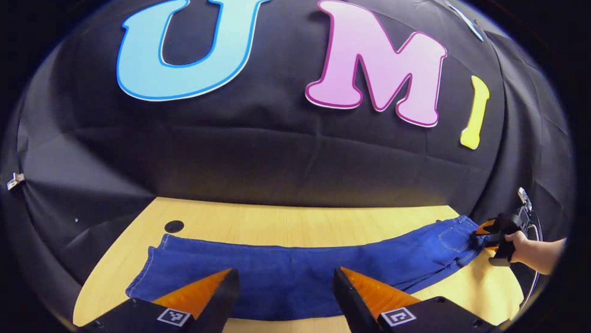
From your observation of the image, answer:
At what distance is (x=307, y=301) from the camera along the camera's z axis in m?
0.245

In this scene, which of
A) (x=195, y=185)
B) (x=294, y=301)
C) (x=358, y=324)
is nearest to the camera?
(x=358, y=324)

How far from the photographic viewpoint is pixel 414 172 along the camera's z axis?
1.543 ft

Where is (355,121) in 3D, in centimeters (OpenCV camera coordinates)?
(12.2, -10.6, 37.5)

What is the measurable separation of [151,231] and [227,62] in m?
0.459

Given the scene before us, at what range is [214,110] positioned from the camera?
335 mm

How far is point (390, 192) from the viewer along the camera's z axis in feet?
1.680

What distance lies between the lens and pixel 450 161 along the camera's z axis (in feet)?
1.494

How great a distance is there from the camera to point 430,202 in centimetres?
56.1

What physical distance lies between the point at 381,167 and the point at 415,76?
0.268m

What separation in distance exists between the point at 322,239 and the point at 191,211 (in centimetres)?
35.1

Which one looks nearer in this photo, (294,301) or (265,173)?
(294,301)

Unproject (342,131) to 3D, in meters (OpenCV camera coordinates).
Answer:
(0.097, -0.084, 0.388)

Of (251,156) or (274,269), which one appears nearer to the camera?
(274,269)

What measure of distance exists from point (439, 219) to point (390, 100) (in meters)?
0.492

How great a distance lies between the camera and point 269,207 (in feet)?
1.686

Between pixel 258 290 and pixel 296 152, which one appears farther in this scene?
pixel 296 152

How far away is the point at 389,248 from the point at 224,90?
20.38 inches

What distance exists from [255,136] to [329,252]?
0.317m

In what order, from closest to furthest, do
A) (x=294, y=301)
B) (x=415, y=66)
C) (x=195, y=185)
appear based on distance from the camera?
(x=294, y=301), (x=415, y=66), (x=195, y=185)

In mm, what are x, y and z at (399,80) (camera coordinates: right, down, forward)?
(213, -207, 321)

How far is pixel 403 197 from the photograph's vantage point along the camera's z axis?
1.739 feet

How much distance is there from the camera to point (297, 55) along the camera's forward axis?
11.59 inches
